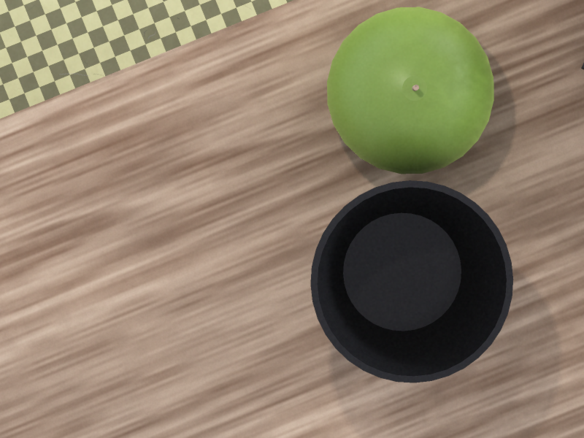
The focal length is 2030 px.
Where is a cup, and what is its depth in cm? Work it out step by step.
Pixel: (412, 281)
Edge pixels: (366, 191), (456, 371)
Span in pixels = √((456 − 366)² + (371 − 191)²) = 201 px
Actual span ≈ 8.9 cm
Distance from the camera = focal length × actual span / span in pixels = 2030 × 8.9 / 201 = 89.9 cm
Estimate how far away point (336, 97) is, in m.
0.924
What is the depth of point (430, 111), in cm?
90.6
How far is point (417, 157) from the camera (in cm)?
91.8
